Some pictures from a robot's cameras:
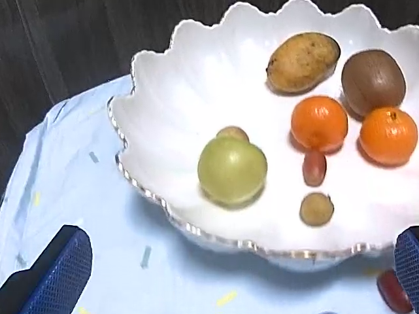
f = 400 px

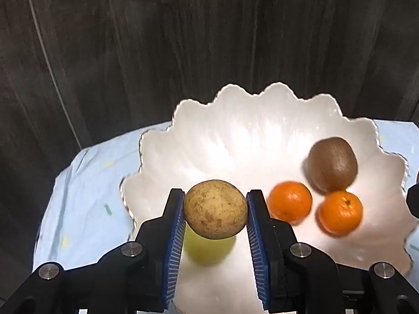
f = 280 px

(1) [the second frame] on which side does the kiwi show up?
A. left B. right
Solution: B
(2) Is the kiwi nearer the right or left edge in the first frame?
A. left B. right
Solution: B
